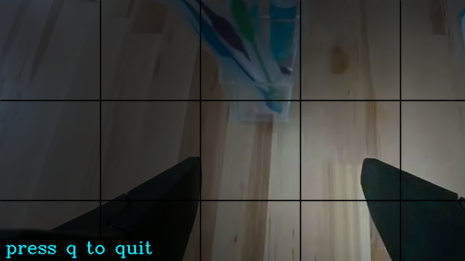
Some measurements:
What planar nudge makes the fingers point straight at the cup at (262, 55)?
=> left 0.006 metres, up 0.028 metres
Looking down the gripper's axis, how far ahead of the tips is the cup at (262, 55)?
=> 0.141 metres
